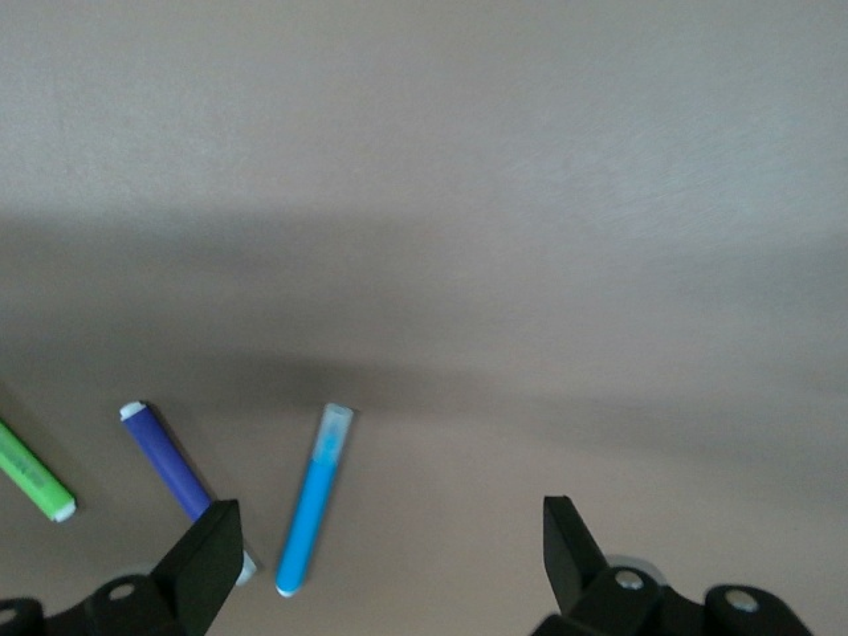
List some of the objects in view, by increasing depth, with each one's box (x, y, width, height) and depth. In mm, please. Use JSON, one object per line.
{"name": "light blue marker", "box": [276, 404, 78, 194], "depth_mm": 304}
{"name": "green marker", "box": [0, 420, 76, 102], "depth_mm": 317}

